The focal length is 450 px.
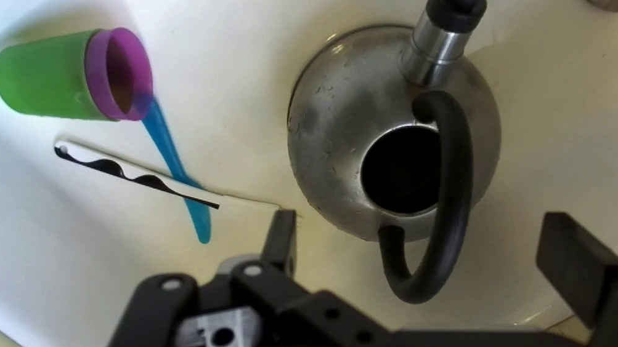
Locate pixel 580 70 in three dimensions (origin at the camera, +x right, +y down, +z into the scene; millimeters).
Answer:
(265, -101, 432)

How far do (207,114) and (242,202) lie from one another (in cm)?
9.8

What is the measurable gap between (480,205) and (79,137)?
41.3 cm

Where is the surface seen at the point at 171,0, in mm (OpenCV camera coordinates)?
(-119, -150, 404)

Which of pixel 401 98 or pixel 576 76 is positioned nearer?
pixel 401 98

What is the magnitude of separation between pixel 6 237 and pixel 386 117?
0.321 m

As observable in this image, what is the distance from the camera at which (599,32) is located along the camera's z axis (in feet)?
1.373

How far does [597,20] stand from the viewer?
41.5 cm

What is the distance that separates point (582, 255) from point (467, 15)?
7.35 inches

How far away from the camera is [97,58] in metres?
0.355

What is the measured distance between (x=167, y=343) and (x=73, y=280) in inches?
14.68

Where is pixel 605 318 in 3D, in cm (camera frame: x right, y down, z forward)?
(6.0, 2.9, 8.8)

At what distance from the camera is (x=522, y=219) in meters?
0.458

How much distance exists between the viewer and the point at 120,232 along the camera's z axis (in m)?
0.479

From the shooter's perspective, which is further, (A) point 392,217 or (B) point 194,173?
(B) point 194,173

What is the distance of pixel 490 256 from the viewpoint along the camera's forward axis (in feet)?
1.548

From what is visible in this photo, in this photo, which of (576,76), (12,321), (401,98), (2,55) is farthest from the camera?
(576,76)

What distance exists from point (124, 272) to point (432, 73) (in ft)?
1.166

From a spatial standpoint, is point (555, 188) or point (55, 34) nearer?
point (55, 34)

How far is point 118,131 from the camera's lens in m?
0.448

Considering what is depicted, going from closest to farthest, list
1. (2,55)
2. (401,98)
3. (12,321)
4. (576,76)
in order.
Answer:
1. (401,98)
2. (12,321)
3. (2,55)
4. (576,76)

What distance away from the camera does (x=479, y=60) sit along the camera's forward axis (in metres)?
0.431

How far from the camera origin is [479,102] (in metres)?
0.338
